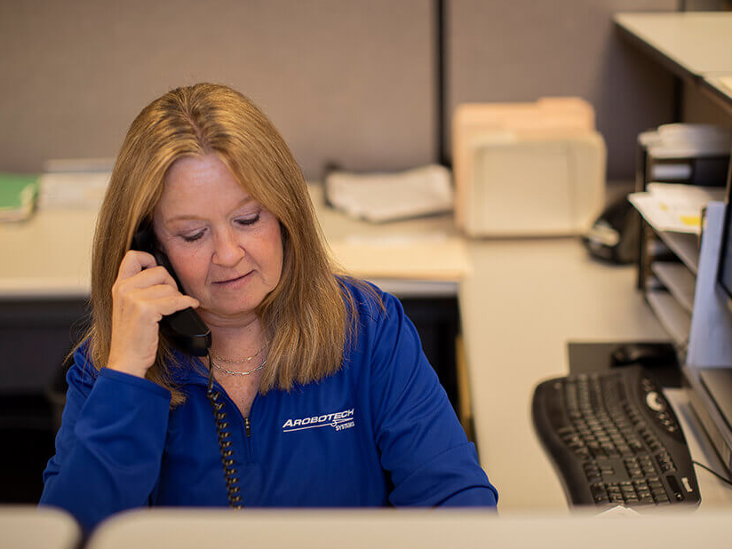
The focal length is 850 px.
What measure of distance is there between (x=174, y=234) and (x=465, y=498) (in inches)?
18.1

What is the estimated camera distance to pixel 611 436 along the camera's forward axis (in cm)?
120

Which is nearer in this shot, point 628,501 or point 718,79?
point 628,501

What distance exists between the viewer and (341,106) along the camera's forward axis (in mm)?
2361

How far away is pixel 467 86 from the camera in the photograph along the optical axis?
2.33 metres

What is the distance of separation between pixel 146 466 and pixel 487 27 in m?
1.69

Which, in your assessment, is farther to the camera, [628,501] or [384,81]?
[384,81]

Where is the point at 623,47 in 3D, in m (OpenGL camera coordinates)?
(0.69, 0.61, -2.26)

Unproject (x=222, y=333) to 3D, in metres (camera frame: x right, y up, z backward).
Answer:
(-0.19, -0.08, -1.12)

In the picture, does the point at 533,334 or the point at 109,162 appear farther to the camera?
the point at 109,162

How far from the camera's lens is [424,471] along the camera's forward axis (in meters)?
0.99

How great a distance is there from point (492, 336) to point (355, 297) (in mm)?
519

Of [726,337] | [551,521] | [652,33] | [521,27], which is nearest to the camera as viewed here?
[551,521]

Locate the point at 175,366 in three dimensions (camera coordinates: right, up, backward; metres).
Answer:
(-0.24, -0.11, -1.05)

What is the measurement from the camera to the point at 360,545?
331mm

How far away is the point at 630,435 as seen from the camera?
1.20m

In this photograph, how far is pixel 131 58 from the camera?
234 cm

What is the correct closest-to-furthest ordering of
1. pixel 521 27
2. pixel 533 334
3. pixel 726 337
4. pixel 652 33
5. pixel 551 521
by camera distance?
1. pixel 551 521
2. pixel 726 337
3. pixel 533 334
4. pixel 652 33
5. pixel 521 27

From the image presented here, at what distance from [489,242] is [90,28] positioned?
123 centimetres

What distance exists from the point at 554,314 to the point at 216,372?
81cm

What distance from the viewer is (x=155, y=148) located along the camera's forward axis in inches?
38.6

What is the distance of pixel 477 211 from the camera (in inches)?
79.1

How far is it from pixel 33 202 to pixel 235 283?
1.45m
